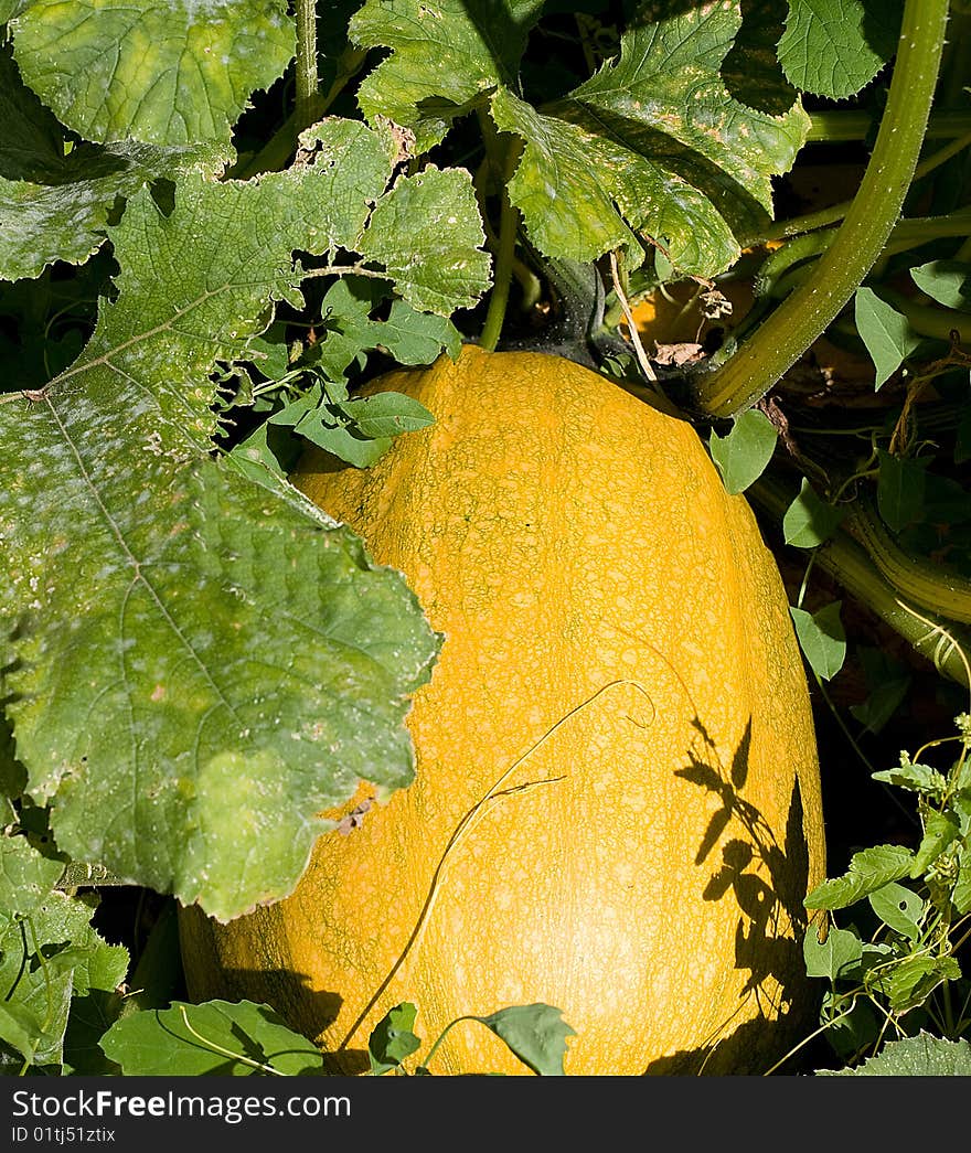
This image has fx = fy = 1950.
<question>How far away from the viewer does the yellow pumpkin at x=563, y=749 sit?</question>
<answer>Around 0.830 meters</answer>
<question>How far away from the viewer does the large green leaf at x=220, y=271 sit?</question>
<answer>Around 0.833 meters</answer>
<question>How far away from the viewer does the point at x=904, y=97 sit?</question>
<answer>Around 0.766 meters</answer>
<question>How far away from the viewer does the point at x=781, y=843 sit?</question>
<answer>Around 0.876 meters</answer>
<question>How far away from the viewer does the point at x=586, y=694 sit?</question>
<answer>Around 0.836 meters</answer>
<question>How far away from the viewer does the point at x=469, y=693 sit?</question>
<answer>Around 0.834 meters</answer>
